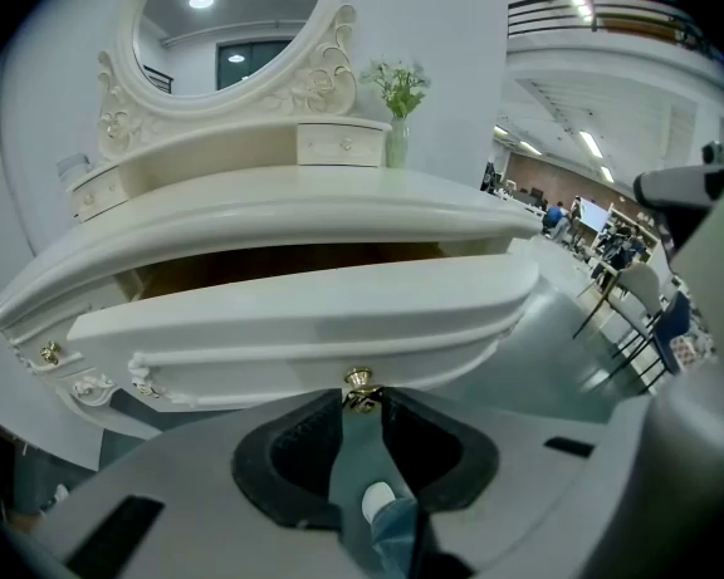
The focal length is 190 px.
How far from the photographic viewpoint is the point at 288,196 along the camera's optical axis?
0.103m

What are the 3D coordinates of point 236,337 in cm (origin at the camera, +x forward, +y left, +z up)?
(8.9, 6.7, -2.5)

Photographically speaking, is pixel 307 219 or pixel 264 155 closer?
pixel 307 219

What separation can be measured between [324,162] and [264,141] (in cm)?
12.9

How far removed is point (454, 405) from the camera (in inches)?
2.75

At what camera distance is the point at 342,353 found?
97 millimetres

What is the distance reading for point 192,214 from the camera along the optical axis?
88 millimetres

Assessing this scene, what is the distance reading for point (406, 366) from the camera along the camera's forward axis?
10.9 cm

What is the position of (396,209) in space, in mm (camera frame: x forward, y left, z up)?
(113, -22, 51)

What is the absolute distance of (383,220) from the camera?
0.372 ft

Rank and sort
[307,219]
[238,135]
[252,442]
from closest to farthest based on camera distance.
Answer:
[252,442] < [307,219] < [238,135]

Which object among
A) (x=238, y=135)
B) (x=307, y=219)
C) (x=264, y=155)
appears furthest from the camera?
(x=264, y=155)

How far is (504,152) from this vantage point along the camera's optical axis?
400.8 cm

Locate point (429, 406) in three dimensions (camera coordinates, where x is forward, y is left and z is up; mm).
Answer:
(71, -29, -51)

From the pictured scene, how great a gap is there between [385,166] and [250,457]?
21.48 inches

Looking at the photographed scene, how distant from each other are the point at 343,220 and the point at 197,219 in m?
0.089

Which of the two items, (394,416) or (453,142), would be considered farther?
(453,142)

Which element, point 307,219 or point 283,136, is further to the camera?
point 283,136

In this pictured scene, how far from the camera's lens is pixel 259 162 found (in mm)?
327

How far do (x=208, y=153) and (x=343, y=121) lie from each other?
0.280 m

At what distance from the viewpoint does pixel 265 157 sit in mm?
320

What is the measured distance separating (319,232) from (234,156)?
39.0 centimetres

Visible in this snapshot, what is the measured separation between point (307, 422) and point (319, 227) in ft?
0.329
